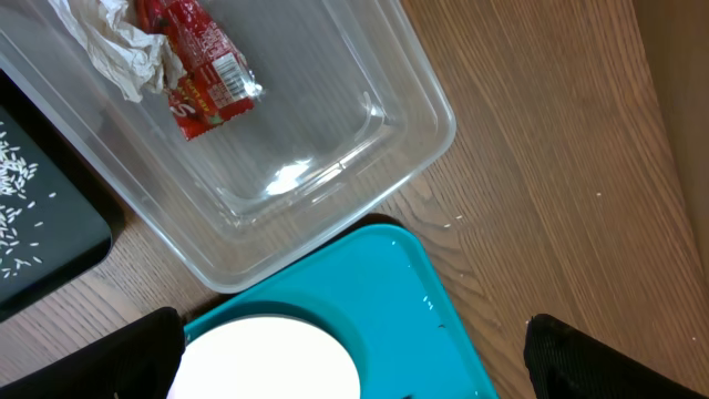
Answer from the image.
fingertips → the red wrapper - 0.229 m
